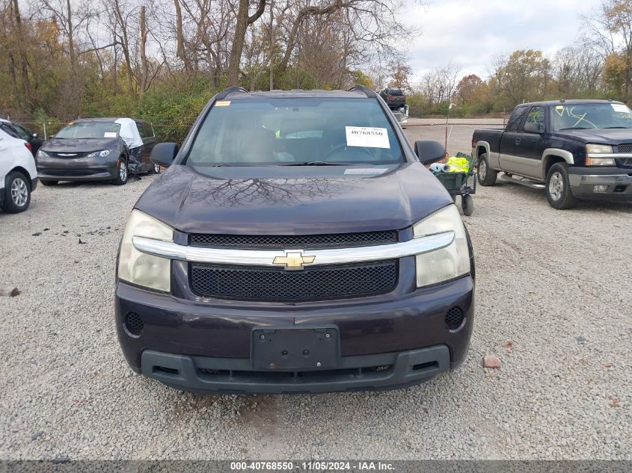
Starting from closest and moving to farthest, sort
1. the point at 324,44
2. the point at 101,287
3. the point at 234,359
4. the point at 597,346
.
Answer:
the point at 234,359
the point at 597,346
the point at 101,287
the point at 324,44

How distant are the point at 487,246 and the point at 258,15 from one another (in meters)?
20.1

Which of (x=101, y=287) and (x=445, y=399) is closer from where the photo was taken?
(x=445, y=399)

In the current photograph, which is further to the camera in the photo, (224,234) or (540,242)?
(540,242)

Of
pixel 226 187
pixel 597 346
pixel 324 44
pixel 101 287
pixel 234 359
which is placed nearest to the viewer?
pixel 234 359

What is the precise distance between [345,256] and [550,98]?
2094 inches

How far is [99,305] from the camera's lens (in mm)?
4297

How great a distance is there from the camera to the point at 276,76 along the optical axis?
1035 inches

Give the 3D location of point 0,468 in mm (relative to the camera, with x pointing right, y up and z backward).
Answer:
(-1532, -1125, -2354)

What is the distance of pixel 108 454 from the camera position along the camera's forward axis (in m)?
2.45

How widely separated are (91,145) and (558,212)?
10288mm

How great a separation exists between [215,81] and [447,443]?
24.9m

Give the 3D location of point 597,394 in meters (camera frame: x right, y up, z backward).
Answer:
(1.71, -0.96, -2.95)

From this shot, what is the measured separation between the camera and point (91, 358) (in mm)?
3385

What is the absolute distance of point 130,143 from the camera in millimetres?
12992

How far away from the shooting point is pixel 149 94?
22.0 meters

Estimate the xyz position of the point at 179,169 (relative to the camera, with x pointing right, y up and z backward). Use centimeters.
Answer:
(-92, 45, -328)

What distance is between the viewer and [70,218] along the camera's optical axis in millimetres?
8195

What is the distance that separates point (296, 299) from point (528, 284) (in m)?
3.35

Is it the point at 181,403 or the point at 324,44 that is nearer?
the point at 181,403

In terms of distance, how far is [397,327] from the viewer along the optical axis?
229cm

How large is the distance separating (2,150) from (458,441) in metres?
8.43

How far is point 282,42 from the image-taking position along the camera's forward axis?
25.5 metres
